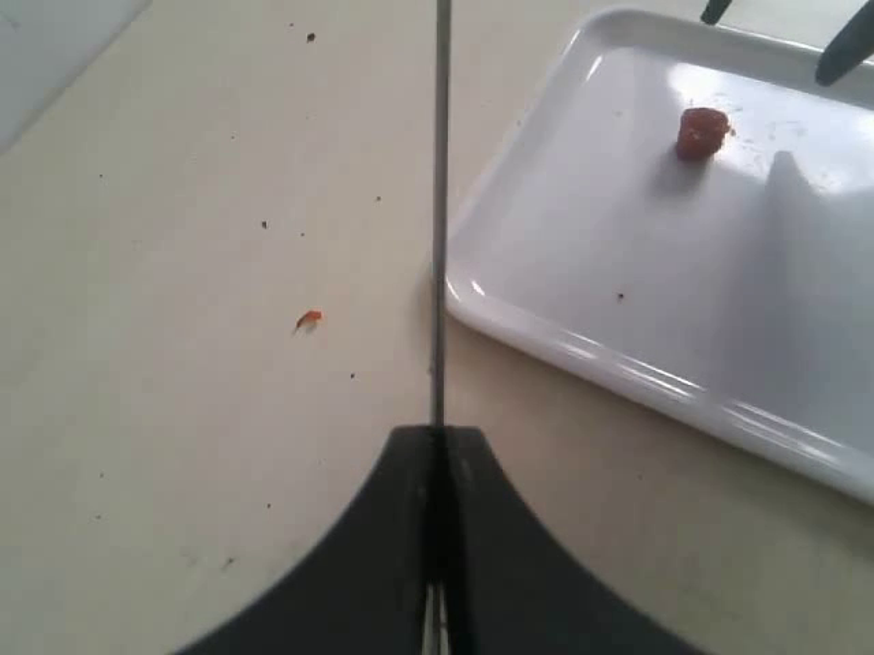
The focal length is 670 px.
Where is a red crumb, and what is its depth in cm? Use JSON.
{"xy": [705, 126], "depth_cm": 28.7}
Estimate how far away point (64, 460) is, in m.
0.263
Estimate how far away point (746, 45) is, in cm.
32.0
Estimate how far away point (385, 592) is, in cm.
6.8
